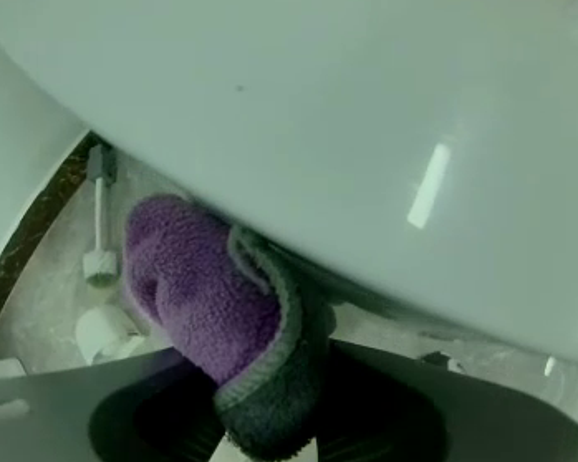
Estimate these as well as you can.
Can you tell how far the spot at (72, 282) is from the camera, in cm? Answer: 51.9 cm
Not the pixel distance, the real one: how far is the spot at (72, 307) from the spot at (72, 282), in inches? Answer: 2.6 in
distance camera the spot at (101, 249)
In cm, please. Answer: 50.0 cm
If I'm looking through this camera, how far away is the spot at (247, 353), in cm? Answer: 6.6 cm
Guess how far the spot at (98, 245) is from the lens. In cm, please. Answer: 49.7 cm
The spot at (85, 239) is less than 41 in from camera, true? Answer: yes
